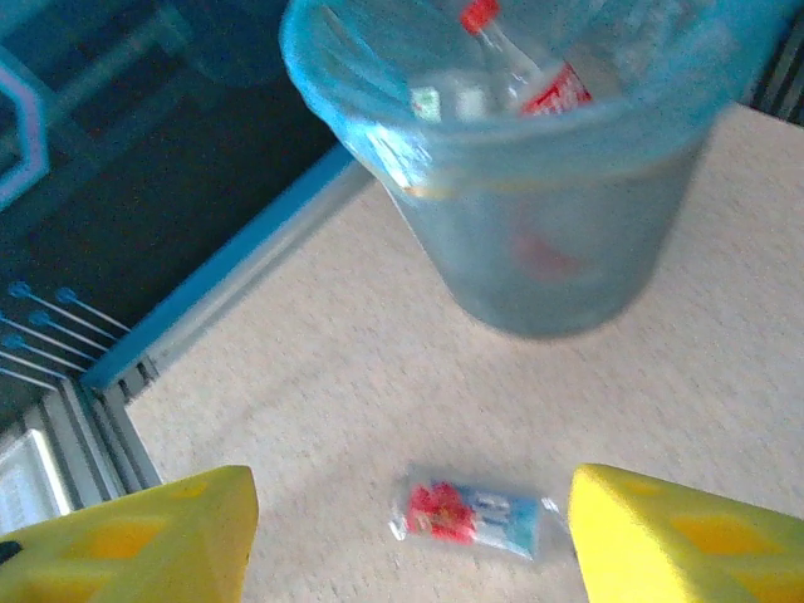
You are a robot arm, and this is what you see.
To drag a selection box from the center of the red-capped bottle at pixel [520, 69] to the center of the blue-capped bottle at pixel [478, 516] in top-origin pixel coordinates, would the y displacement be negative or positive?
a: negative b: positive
b
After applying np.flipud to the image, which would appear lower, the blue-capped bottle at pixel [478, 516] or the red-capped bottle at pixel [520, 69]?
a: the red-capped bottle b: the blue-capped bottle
a
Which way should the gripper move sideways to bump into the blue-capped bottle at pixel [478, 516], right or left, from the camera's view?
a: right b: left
a
